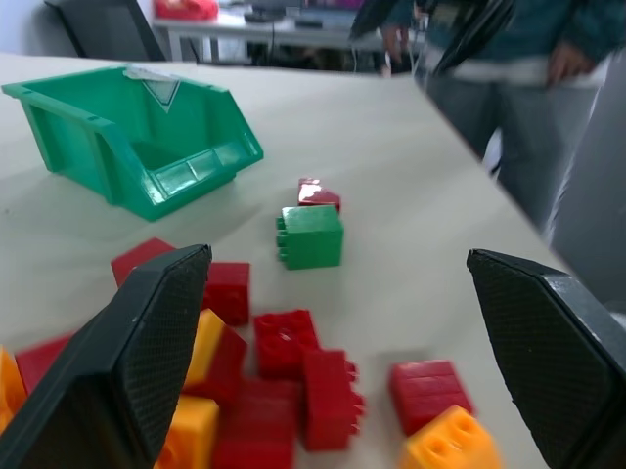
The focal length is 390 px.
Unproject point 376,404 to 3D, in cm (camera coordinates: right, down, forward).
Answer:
(3.2, 8.7, 19.8)

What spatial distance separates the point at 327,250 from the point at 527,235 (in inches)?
7.93

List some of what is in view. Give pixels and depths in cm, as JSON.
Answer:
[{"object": "person", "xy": [509, 68], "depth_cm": 84.9}]

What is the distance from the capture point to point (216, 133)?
0.38 metres

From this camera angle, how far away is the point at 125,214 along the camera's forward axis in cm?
33.0

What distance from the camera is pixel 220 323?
0.581 ft

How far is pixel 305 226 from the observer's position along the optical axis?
264 mm

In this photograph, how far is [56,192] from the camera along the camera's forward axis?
347 mm

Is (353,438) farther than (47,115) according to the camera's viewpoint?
No

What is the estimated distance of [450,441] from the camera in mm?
141

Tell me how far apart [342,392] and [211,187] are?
0.843ft

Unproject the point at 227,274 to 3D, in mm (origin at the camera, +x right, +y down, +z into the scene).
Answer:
(-49, 22, 219)

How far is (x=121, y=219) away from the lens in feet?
1.06

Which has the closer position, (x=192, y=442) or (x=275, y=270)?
(x=192, y=442)

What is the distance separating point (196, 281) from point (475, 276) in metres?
0.07

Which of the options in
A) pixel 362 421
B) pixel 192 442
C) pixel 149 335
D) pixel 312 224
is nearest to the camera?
pixel 149 335

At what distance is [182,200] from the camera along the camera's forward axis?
338 mm

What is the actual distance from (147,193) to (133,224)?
0.154 ft
